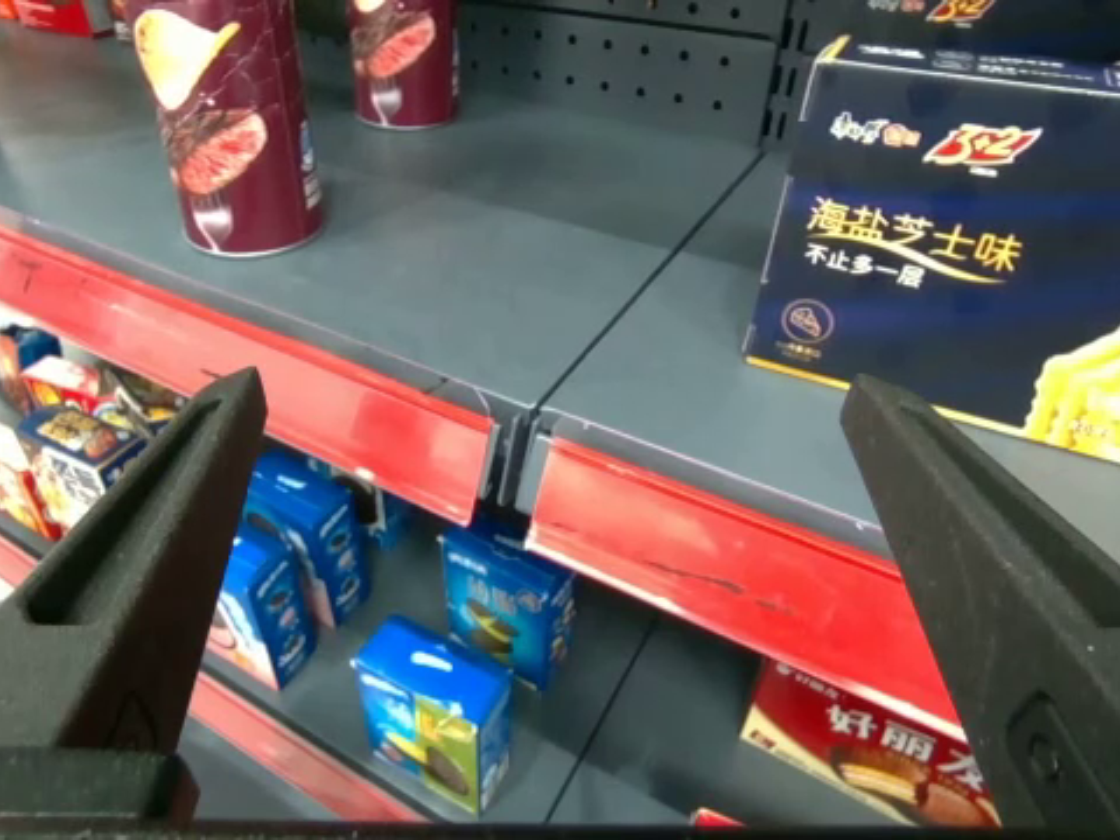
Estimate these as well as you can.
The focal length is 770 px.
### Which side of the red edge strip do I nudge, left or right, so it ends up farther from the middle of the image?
right

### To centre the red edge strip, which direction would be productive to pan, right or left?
left

